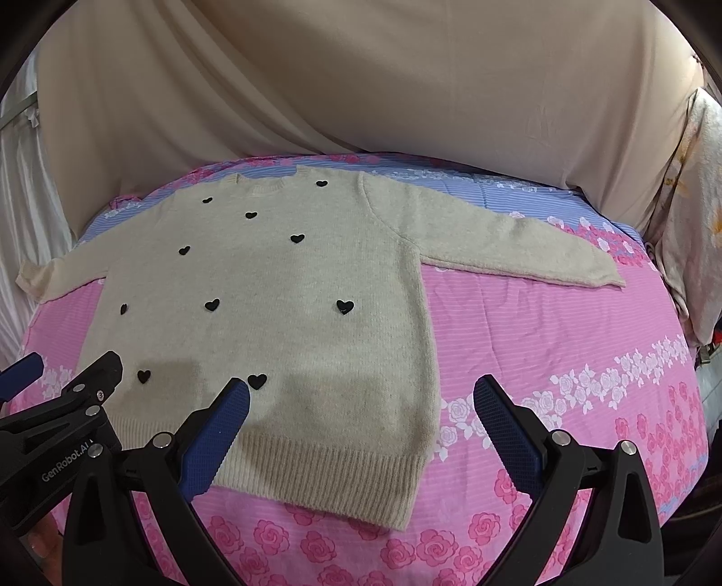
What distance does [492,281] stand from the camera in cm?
35.6

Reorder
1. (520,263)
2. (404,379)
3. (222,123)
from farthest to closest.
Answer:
(222,123) > (520,263) > (404,379)

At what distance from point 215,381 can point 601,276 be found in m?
0.574

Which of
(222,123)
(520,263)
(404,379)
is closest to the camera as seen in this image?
(404,379)

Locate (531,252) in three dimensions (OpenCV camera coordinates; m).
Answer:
(0.259, -0.078, 0.365)

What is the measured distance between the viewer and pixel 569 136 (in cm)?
41.7

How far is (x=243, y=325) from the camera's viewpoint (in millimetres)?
276

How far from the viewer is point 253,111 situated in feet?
1.537

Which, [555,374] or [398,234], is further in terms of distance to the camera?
[398,234]

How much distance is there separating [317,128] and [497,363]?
0.567m

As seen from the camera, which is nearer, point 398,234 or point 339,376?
point 339,376

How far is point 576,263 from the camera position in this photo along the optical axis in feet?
1.166

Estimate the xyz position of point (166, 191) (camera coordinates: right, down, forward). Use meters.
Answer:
(-0.450, -0.255, 0.477)

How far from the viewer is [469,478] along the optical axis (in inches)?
8.20

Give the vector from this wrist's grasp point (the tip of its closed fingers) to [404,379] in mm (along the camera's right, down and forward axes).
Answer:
(36, 33, 116)

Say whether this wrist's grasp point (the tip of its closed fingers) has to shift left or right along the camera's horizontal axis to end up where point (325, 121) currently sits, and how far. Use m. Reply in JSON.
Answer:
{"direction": "left", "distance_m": 0.082}

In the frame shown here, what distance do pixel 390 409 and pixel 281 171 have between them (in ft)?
1.606

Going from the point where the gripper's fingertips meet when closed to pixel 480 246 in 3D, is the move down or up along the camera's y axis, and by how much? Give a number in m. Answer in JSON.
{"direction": "up", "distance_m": 0.116}

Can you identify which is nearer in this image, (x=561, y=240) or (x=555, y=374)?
(x=555, y=374)

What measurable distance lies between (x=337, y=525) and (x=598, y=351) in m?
0.389

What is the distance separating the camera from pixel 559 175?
500mm

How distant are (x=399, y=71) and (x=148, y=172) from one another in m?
0.660

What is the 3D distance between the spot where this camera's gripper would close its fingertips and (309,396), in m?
0.124

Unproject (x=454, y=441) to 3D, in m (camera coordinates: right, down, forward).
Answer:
(0.086, 0.131, 0.230)

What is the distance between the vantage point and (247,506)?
0.579 ft

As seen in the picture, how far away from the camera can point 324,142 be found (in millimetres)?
541

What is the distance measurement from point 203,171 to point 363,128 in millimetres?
391
